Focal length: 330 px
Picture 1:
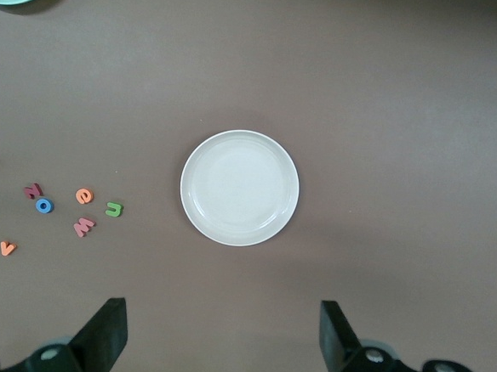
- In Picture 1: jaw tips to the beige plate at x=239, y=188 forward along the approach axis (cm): 41.1
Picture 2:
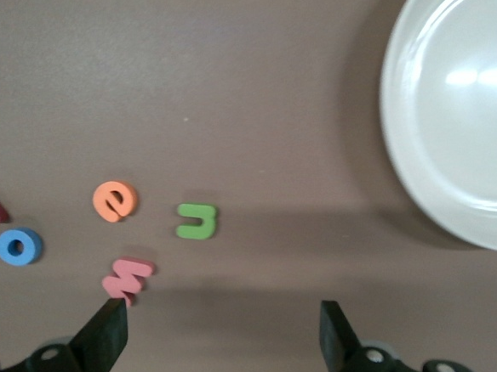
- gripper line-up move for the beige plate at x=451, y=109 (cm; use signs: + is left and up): (-14.0, 10.4)
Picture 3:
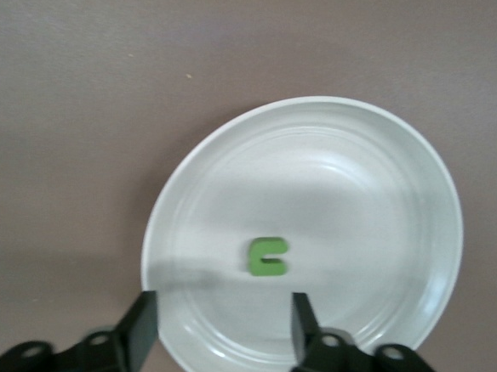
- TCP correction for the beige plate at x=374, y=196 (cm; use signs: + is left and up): (-9.2, 4.8)
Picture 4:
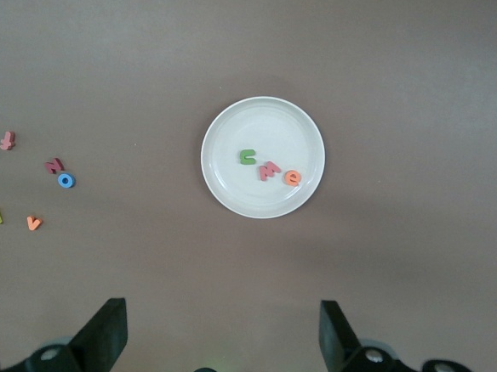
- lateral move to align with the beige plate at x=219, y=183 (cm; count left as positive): 3.3
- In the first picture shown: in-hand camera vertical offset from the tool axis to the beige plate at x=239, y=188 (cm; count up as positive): 1.2
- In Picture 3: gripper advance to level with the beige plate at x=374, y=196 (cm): 5.3
